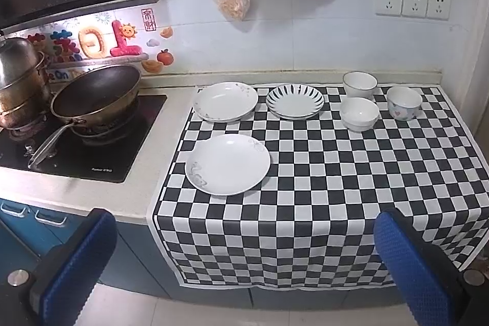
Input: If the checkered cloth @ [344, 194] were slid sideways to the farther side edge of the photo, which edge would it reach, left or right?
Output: left
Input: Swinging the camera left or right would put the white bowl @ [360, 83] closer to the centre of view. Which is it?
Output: right
